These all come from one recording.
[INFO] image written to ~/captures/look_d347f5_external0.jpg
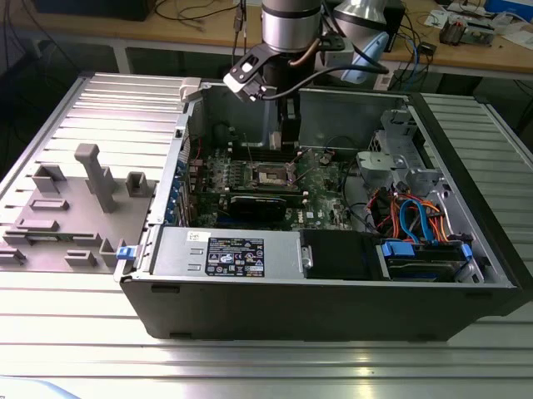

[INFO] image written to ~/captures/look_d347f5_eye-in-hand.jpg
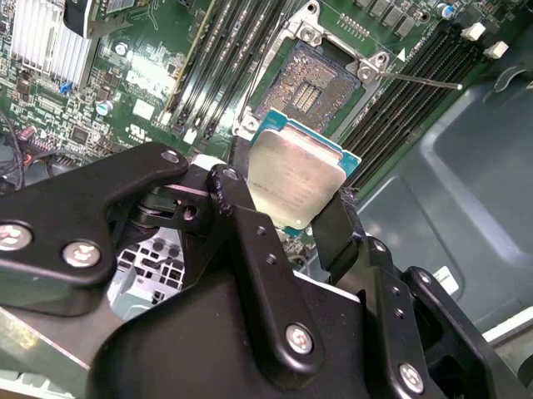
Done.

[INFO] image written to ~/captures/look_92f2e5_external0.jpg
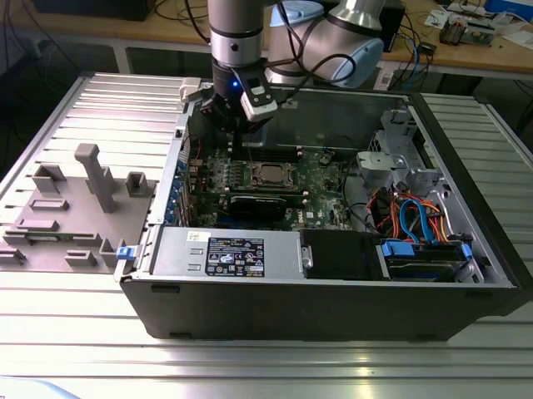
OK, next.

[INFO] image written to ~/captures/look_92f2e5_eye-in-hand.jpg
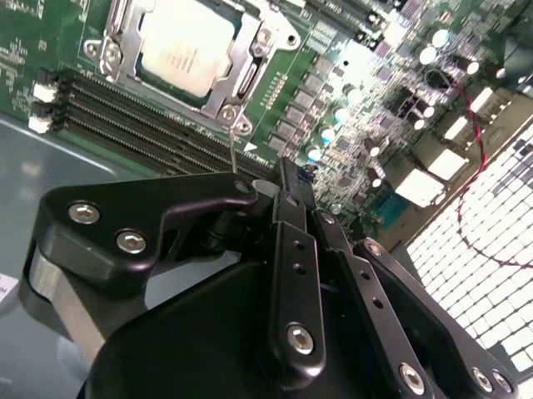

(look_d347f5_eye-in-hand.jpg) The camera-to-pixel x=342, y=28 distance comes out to 20.4 cm.
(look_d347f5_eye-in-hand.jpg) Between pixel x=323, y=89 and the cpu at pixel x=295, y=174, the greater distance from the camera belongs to pixel x=323, y=89.
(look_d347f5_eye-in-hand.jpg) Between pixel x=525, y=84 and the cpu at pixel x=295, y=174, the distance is 15.6 cm.
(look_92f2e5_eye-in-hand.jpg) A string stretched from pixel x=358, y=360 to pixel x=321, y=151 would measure 15.0 cm.
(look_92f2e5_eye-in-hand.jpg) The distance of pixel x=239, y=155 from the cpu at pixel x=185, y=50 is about 6.9 cm.
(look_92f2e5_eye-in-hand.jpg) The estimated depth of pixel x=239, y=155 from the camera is 21.0 cm.
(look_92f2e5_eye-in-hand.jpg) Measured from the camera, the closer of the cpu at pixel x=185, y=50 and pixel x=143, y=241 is pixel x=143, y=241.
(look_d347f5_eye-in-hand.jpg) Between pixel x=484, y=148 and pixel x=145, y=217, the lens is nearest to pixel x=145, y=217.
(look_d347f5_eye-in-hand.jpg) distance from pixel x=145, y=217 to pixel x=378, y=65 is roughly 18.5 cm
